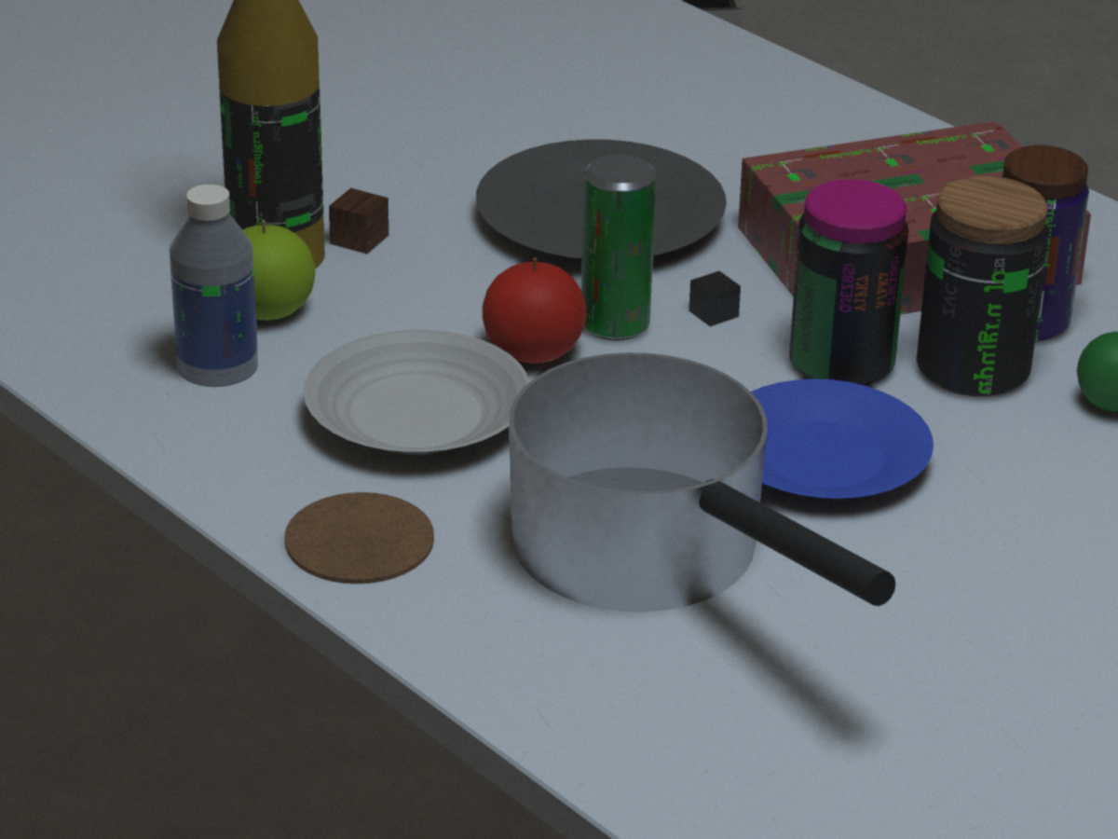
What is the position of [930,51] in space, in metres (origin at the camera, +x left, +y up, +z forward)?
(-0.584, 0.578, 4.350)

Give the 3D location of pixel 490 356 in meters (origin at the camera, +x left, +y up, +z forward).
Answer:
(0.050, 0.046, 2.024)

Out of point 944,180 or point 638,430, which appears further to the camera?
point 944,180

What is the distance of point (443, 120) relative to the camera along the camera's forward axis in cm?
238.2

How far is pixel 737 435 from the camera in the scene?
1.875m

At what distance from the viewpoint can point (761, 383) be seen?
6.684ft

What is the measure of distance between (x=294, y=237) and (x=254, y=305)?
89 mm

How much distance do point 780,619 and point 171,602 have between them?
1443 millimetres

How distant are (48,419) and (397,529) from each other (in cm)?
29.1

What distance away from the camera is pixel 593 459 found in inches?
75.82

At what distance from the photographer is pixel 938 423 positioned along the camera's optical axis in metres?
1.997

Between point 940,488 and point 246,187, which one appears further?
point 246,187

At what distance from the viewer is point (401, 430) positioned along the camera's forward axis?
6.461 feet

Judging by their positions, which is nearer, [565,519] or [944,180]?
[565,519]

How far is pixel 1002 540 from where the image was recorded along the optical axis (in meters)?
1.877

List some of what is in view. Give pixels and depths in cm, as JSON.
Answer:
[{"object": "jar", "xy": [983, 285], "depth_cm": 197.0}, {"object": "pot", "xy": [652, 448], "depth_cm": 192.5}]

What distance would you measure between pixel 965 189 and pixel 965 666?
1.309ft

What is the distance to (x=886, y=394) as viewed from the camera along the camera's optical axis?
6.539ft
